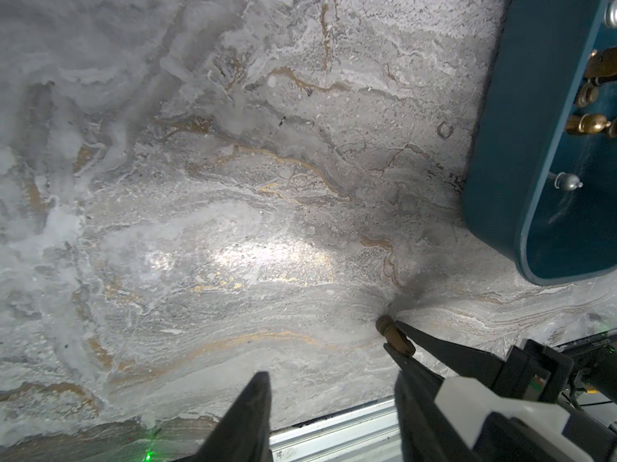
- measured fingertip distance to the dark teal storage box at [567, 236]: 26.9 cm.
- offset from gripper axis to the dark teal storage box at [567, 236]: Right: 21.3 cm, then down: 3.0 cm.
